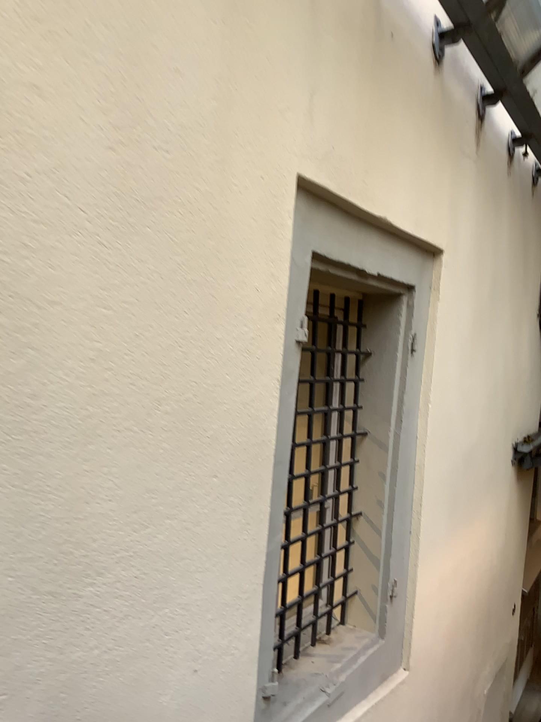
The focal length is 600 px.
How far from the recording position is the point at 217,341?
126 centimetres

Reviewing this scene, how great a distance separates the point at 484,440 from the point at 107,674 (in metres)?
2.61

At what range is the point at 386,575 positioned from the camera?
93.3 inches

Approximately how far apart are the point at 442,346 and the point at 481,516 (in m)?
1.27

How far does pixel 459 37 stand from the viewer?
2.25m

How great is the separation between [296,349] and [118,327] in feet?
2.51

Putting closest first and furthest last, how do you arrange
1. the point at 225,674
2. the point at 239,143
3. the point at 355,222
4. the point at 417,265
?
1. the point at 239,143
2. the point at 225,674
3. the point at 355,222
4. the point at 417,265

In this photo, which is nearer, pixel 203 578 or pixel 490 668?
pixel 203 578

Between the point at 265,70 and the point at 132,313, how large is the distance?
66cm

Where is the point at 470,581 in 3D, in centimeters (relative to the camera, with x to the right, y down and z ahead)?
(108, 120, 325)

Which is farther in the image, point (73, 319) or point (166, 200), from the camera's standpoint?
point (166, 200)

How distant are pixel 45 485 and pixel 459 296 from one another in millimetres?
2148

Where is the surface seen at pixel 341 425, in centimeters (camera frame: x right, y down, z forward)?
(27, 26, 231)

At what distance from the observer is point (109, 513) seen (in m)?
1.05

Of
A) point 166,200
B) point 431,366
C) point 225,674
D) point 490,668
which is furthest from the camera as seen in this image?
point 490,668

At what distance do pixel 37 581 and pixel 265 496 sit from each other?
66cm

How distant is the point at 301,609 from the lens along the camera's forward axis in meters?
2.09

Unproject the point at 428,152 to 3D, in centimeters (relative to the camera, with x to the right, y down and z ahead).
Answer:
(59, -77, 225)

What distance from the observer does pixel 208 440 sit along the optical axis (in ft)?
4.17

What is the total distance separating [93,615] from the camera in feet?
3.39

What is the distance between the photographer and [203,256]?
120 cm

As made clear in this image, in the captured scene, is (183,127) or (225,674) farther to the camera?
(225,674)

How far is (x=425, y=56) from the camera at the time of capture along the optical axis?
2.13m
